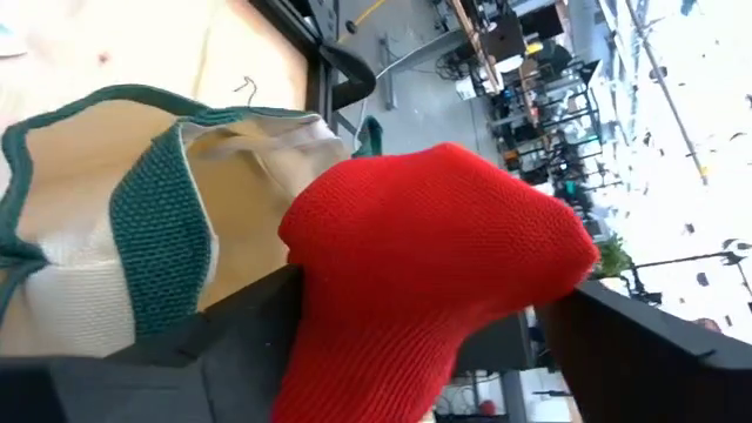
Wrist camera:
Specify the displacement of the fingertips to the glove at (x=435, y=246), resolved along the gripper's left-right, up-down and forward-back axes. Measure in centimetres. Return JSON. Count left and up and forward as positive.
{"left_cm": -0.2, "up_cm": 2.1, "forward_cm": -2.2}

